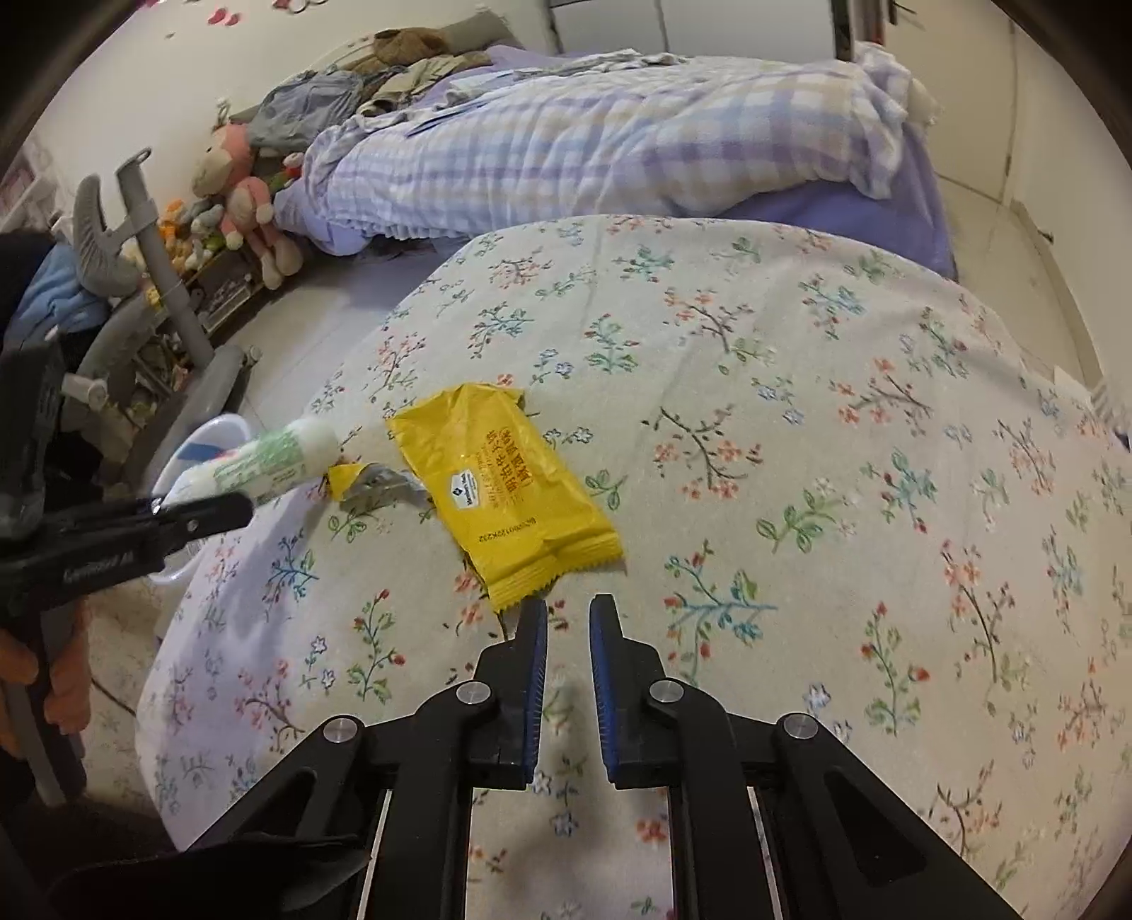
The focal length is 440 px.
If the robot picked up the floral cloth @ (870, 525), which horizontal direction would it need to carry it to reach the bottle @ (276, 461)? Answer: Left
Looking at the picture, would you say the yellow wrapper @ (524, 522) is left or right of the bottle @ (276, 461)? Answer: Right
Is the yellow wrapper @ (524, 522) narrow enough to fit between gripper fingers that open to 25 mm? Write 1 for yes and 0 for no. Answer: 0
